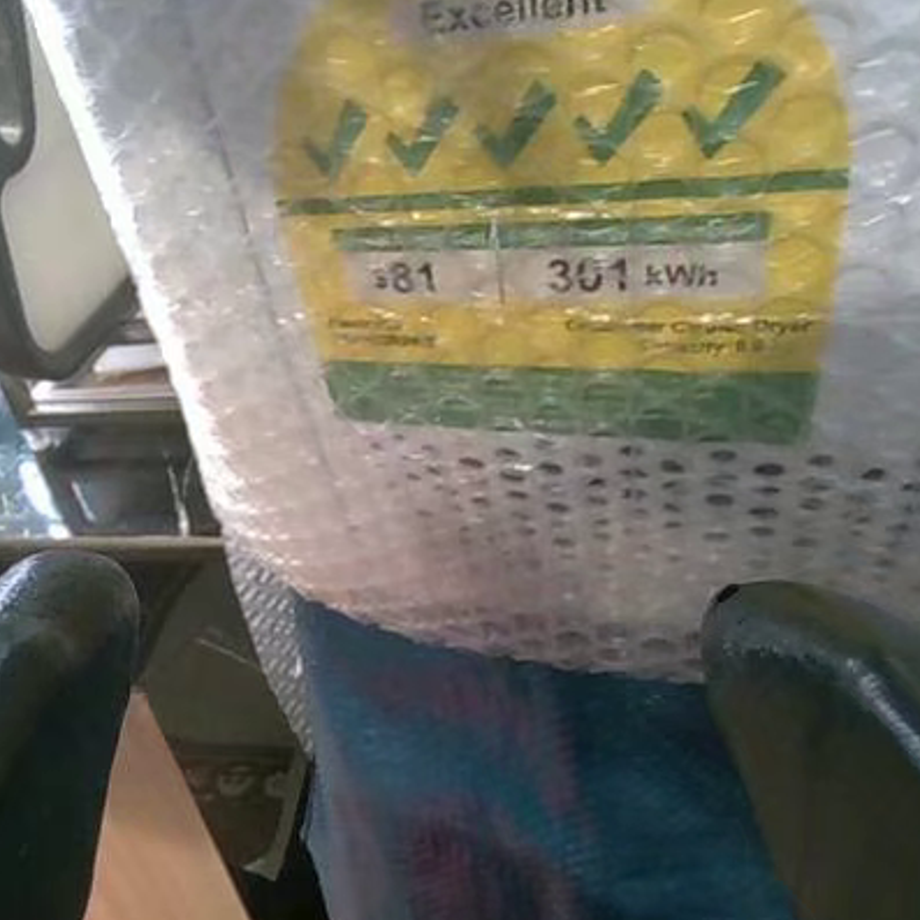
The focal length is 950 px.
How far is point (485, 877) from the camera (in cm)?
28.4
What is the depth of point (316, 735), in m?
0.32
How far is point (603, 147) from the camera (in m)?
0.13
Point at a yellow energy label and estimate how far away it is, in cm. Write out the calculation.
Pixel: (561, 168)
Edge pixels: (279, 198), (844, 198)
Apparent size = 844 - 279 = 565 px
Actual size: about 8.1 cm
Depth = focal length * actual size / apparent size = 950 * 8.1 / 565 = 13.6 cm
